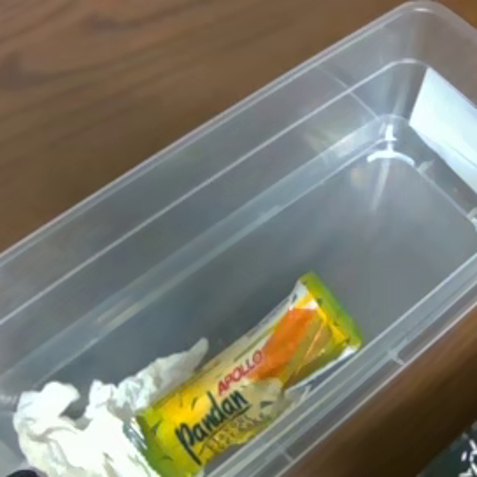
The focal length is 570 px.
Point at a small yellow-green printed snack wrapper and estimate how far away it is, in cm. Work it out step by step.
Position in the image: (223, 405)
Edge pixels: (149, 463), (340, 305)
Size in pixels = √((340 - 149)² + (463 - 305)²) = 248 px
True size ≈ 13.3 cm
Distance = focal length · true size / size in pixels = 570 · 13.3 / 248 = 30.6 cm
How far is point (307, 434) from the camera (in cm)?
31.6
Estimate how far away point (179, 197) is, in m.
0.287
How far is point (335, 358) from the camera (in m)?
0.317
